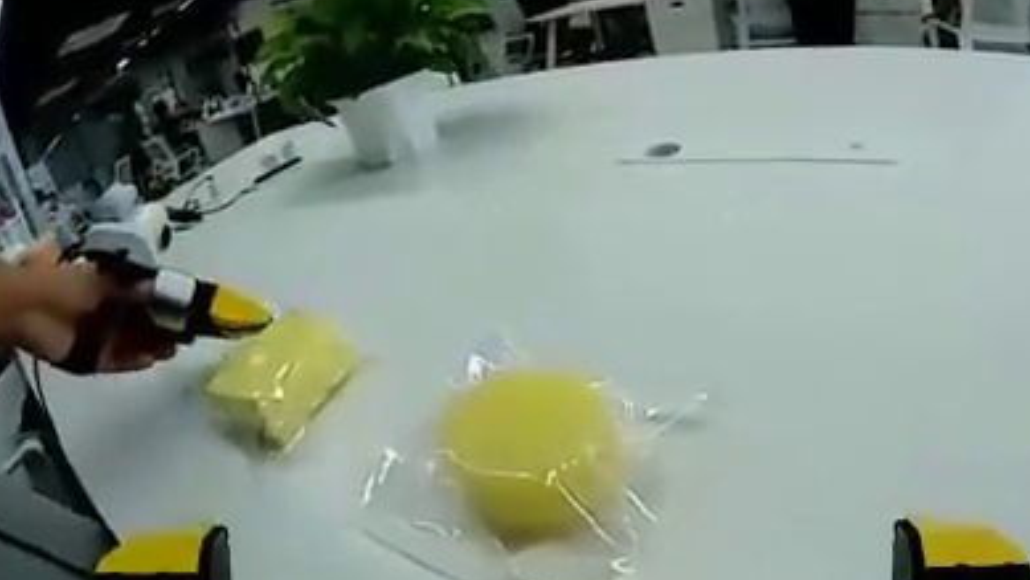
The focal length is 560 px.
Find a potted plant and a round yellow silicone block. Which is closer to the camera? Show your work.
Potted plant: at (356, 56), depth ≈ 69.9 cm
Round yellow silicone block: at (533, 440), depth ≈ 22.9 cm
Depths: 22.9 < 69.9
Closer to the camera: round yellow silicone block
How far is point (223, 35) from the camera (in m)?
4.89
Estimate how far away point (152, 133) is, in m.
4.51
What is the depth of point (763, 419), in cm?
25.4
